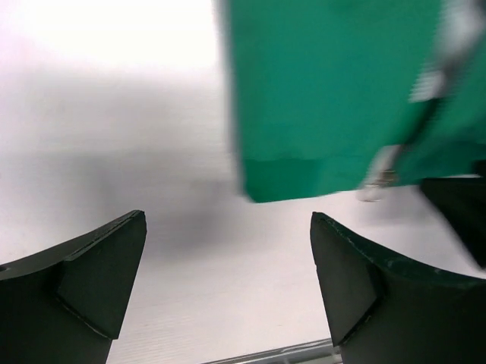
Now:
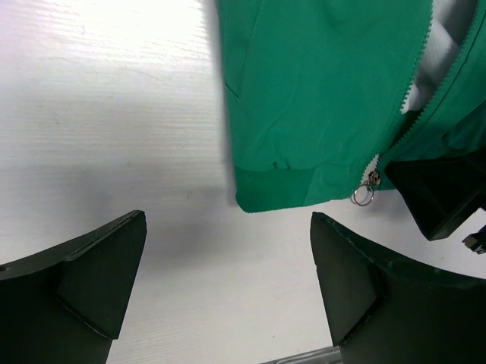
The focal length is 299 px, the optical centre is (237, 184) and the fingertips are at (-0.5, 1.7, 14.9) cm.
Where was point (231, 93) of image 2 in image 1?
[240, 81]
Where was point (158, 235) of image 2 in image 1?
[163, 225]
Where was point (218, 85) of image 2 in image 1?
[224, 72]
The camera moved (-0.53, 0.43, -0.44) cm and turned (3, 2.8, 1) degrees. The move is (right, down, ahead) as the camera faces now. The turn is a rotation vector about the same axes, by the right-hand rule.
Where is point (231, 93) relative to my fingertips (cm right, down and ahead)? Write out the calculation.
Same point in image 1: (240, 81)
Lens distortion: small
With the camera's turn undone = (240, 81) rotated by (-3, -2.8, -1) degrees = (224, 98)
Parallax in x = 224 - 231 = -7 px, too small to triangulate
Estimated depth ~ 19.0 cm
Right of the camera = (x - centre x) * depth / focal length = (231 - 237) * 19.0 / 299 = -0.4 cm
Down from the camera = (y - centre y) * depth / focal length = (93 - 184) * 19.0 / 299 = -5.8 cm
From the fingertips = (right, down, depth) - fingertips = (-0.4, -5.8, 19.0) - (-0.5, 1.7, 14.9) = (0.1, -7.5, 4.1) cm
Between the fingers? no
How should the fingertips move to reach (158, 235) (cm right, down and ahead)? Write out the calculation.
Same point in image 1: (163, 225)
Lens distortion: small, but there's too little parallax to triangulate reliably
Estimated depth ~ 22.7 cm
Right of the camera = (x - centre x) * depth / focal length = (158 - 237) * 22.7 / 299 = -6.0 cm
Down from the camera = (y - centre y) * depth / focal length = (235 - 184) * 22.7 / 299 = 3.9 cm
From the fingertips = (right, down, depth) - fingertips = (-6.0, 3.9, 22.7) - (-0.5, 1.7, 14.9) = (-5.5, 2.2, 7.8) cm
Between the fingers? no
